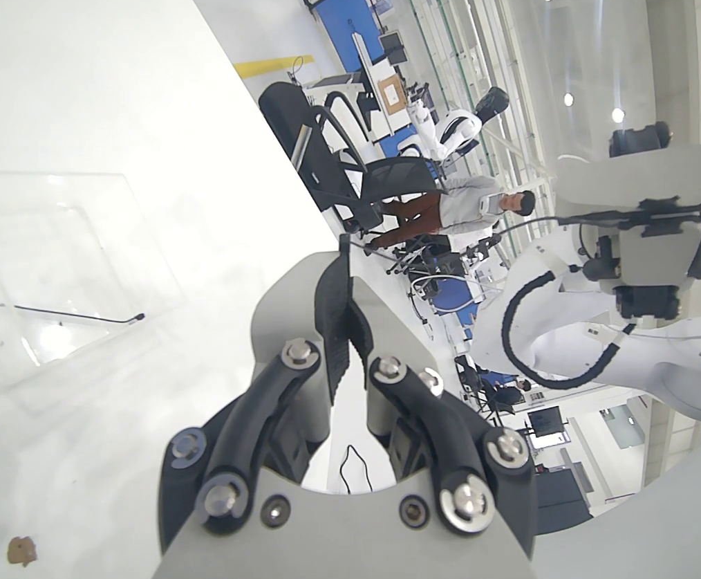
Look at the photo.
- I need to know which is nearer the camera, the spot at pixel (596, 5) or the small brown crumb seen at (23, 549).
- the small brown crumb seen at (23, 549)
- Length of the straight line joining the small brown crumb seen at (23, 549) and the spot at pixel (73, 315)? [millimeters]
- roughly 114mm
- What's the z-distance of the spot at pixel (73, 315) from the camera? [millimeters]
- roughly 186mm
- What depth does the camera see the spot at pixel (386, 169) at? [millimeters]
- roughly 1325mm
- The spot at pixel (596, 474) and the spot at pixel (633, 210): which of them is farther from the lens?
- the spot at pixel (596, 474)
